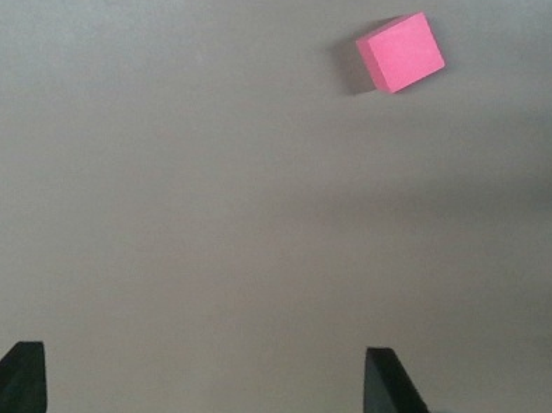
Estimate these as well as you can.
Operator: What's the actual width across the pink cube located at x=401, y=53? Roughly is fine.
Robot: about 7 centimeters
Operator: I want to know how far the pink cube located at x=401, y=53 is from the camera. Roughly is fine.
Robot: about 53 centimeters
